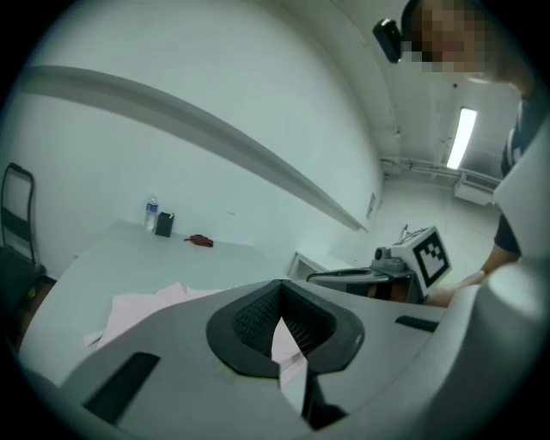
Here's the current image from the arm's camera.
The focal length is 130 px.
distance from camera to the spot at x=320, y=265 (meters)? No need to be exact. 1.2
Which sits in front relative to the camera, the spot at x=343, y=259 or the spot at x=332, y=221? spot at x=332, y=221
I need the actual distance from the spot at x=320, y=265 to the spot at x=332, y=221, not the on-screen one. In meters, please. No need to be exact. 0.8
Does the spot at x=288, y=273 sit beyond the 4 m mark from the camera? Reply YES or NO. NO.
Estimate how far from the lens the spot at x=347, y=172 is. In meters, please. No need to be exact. 1.4
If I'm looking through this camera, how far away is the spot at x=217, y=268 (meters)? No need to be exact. 0.6
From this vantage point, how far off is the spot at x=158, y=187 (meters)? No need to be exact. 0.6
